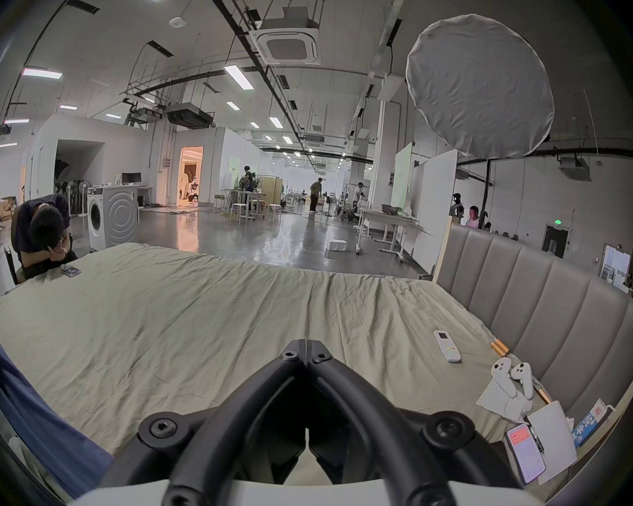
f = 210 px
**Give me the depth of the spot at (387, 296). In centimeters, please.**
83.7 centimeters

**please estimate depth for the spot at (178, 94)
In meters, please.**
4.737 meters

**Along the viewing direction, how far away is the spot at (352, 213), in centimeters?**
702.0 centimeters

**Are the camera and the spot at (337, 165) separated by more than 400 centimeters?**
yes

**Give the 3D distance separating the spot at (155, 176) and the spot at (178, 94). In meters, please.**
3.080 meters

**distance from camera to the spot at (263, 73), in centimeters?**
343.5 centimeters

